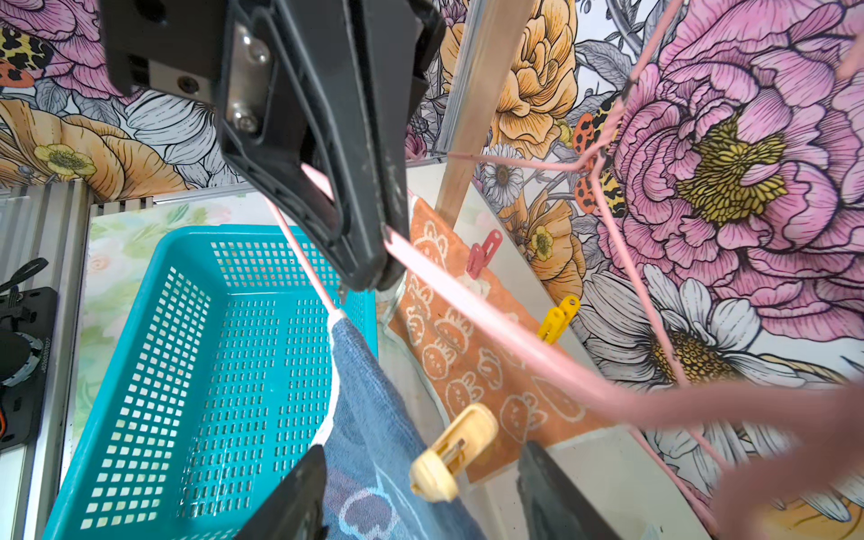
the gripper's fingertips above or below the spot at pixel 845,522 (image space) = above
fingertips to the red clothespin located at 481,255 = 188 mm
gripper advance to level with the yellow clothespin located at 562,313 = 130 mm
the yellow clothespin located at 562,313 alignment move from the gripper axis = 102 mm right, 33 mm down
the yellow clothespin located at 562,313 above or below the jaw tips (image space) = above
